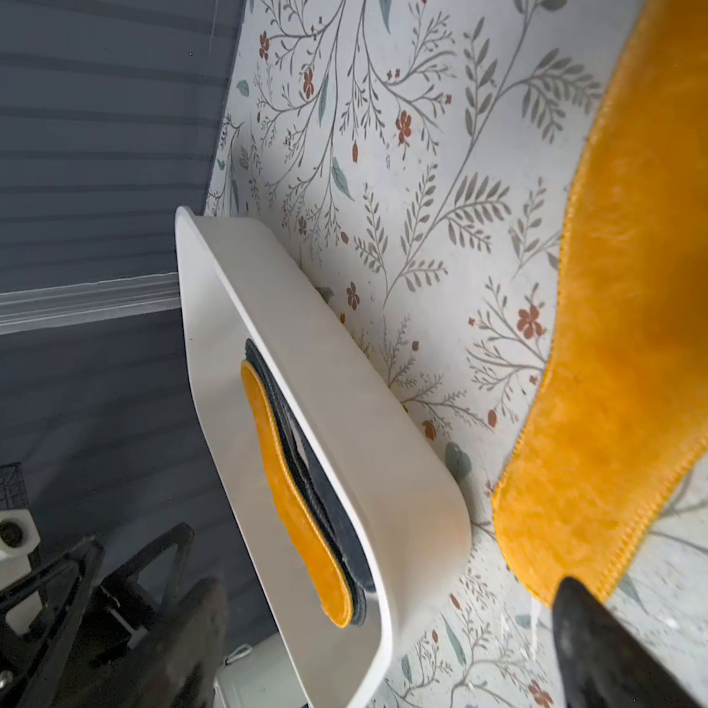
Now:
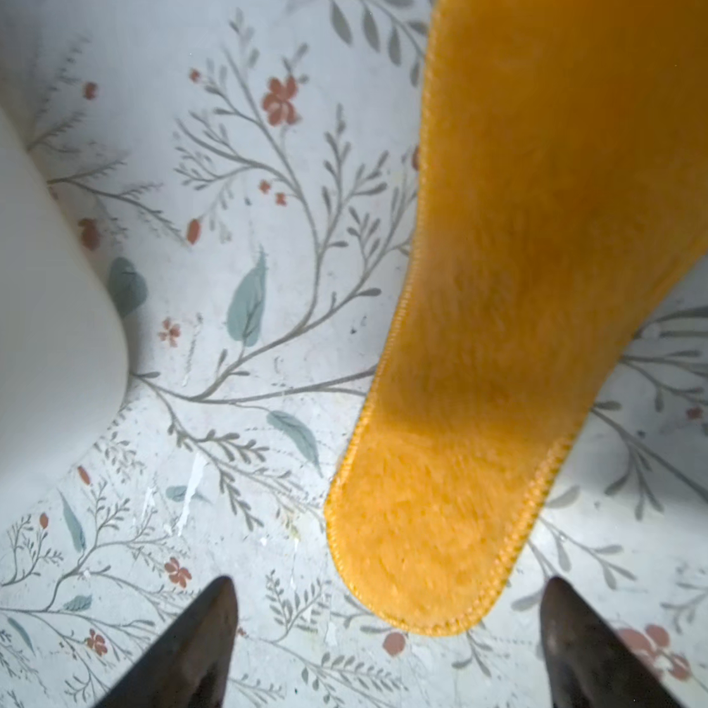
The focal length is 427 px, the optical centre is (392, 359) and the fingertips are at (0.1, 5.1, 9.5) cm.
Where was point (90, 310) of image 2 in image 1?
[441, 485]
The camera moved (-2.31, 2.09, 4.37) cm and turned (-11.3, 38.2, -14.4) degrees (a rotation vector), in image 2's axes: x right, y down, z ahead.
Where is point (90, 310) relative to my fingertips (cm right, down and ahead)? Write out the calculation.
Same point in image 1: (441, 485)
Lens distortion: small, but non-square pixels can throw off triangulation
Depth by eye ≈ 14.8 cm
Right of the camera = (x − centre x) × depth / focal length = (90 − 392) × 14.8 / 427 = -10.5 cm
Down from the camera = (y − centre y) × depth / focal length = (310 − 359) × 14.8 / 427 = -1.7 cm
Offset = (right, down, depth) − fingertips = (-10.5, -1.7, 14.8) − (0.1, 5.1, 9.5) = (-10.6, -6.8, 5.3) cm
If I closed now, would that point be between the fingertips? no
